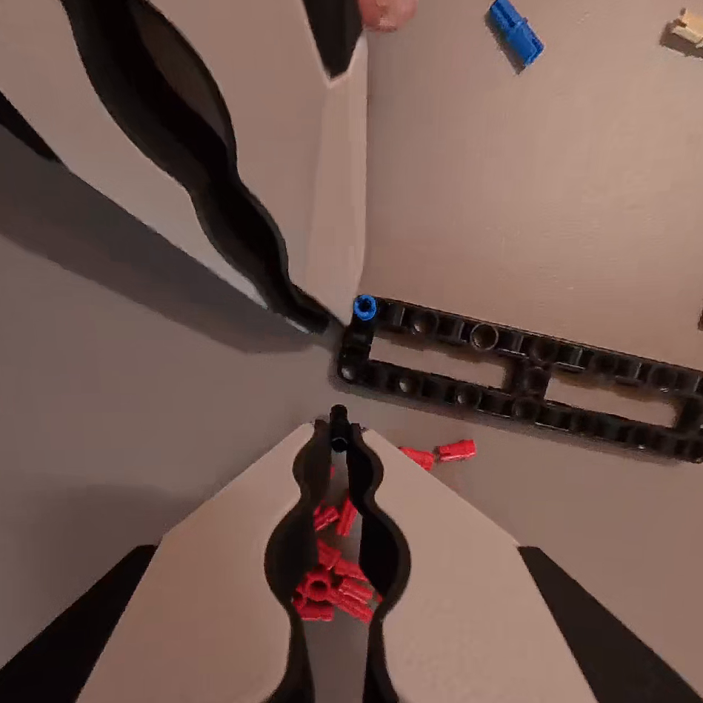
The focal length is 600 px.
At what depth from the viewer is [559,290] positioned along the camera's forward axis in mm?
170

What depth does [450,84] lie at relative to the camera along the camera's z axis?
0.171 meters

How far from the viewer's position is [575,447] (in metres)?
0.170

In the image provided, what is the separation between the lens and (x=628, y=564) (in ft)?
0.554

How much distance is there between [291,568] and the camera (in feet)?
0.309

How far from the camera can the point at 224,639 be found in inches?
2.78

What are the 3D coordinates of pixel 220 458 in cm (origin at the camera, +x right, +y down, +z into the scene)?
(-3.9, 3.3, 17.3)

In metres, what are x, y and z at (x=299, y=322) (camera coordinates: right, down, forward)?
(-0.013, -0.005, 0.154)

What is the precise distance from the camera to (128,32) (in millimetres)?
120

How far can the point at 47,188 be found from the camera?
17.4 centimetres

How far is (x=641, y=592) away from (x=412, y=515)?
11.4 centimetres

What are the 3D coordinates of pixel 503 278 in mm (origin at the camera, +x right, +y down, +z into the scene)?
(41, -17, 170)

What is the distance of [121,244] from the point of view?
173 mm
